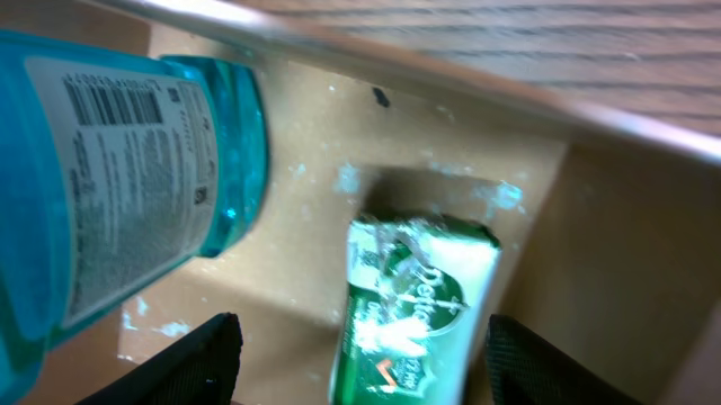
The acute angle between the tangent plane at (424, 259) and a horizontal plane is 6°.
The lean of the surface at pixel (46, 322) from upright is 1°.
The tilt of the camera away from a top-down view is 17°.
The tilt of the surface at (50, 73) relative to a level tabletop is 84°.
